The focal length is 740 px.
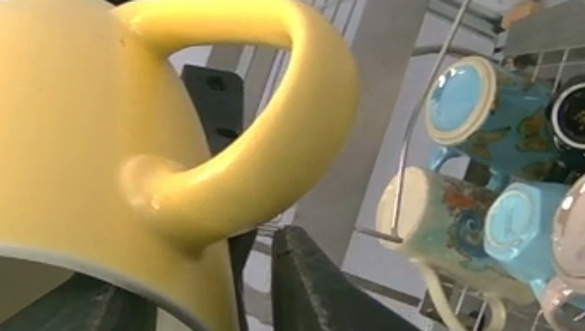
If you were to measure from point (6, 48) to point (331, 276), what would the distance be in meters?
0.071

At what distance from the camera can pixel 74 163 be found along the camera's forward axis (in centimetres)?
11.3

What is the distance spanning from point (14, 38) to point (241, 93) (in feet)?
0.415

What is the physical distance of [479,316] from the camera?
73.1 cm

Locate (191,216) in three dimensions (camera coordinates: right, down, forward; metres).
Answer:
(-0.015, 0.008, 0.111)

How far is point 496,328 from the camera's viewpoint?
66.4 cm

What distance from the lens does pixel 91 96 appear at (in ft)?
0.412

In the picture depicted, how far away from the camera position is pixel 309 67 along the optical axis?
115 millimetres

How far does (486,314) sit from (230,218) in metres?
0.686

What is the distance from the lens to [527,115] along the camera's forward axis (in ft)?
2.127

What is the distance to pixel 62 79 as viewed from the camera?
126 mm

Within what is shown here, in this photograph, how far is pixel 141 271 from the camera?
4.12 inches

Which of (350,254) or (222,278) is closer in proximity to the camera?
(222,278)

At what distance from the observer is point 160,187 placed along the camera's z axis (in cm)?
11.3

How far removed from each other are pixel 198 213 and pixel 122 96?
0.102ft

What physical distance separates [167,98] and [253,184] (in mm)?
37

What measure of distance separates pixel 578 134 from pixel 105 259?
0.489m

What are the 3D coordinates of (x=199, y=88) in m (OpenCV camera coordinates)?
(-0.032, -0.026, 0.252)

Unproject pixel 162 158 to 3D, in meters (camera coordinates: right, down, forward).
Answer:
(-0.022, -0.001, 0.122)
